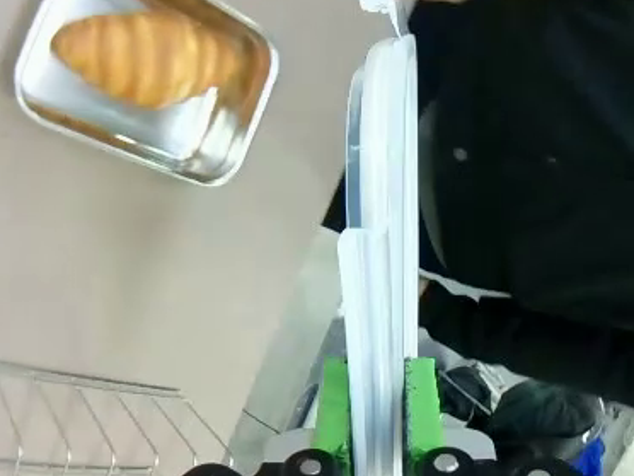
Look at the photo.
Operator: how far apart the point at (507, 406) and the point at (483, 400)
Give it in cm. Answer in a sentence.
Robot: The 3D distance between the point at (507, 406) and the point at (483, 400) comes to 17.2cm.
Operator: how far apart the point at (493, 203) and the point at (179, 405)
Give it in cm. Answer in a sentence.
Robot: The 3D distance between the point at (493, 203) and the point at (179, 405) comes to 36.1cm.
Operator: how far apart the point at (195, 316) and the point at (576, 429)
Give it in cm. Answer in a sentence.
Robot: The 3D distance between the point at (195, 316) and the point at (576, 429) comes to 170.4cm.
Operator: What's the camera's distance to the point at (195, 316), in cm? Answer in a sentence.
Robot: Seen from the camera, the point at (195, 316) lies at a depth of 54.8cm.
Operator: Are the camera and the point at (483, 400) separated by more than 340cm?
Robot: No
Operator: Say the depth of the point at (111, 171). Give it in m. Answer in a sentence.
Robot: The range from the camera to the point at (111, 171) is 0.458m.
